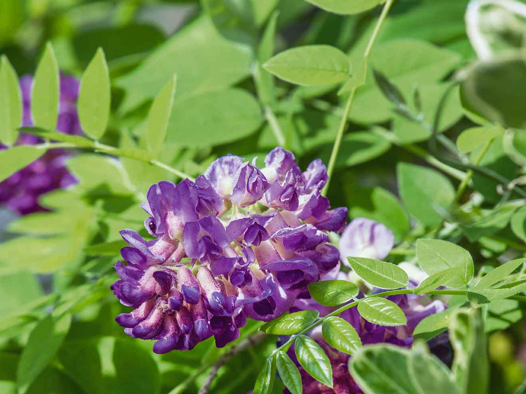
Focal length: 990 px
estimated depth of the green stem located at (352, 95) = 14.5 inches
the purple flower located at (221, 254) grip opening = 2.2 inches
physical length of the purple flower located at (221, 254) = 3.4 inches
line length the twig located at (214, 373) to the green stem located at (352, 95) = 4.6 inches
